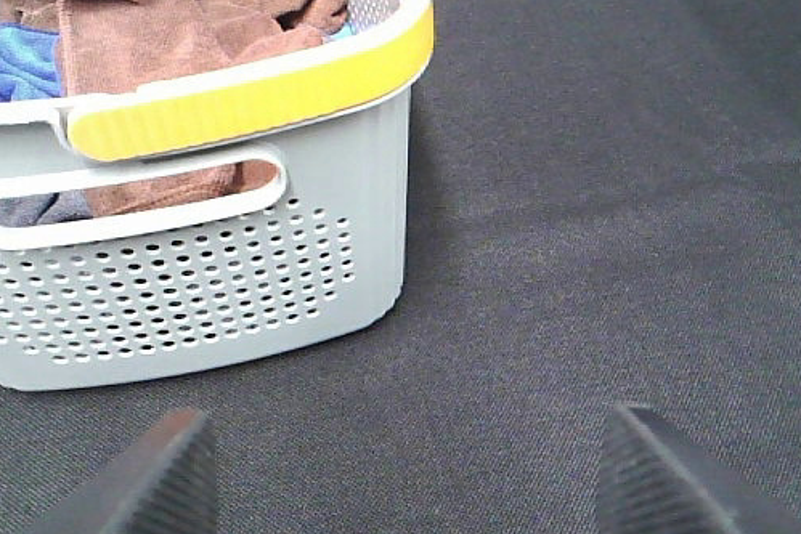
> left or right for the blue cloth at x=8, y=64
Left
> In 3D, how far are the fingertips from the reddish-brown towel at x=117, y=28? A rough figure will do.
About 40 cm
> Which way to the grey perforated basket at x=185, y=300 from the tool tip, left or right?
Left
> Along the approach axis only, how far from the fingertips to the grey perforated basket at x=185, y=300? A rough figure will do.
About 24 cm
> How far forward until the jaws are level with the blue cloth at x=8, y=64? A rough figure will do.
About 38 cm
